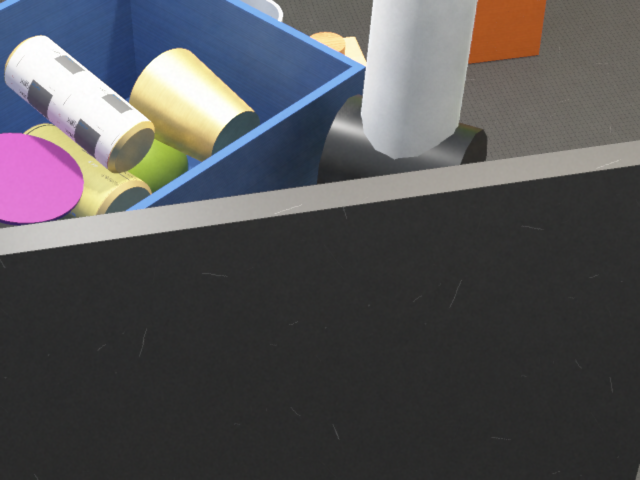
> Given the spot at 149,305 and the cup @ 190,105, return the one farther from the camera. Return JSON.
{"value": "cup @ 190,105"}
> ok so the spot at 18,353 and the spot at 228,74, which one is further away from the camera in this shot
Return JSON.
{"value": "spot at 228,74"}
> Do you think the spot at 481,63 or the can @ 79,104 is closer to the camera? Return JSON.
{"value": "can @ 79,104"}
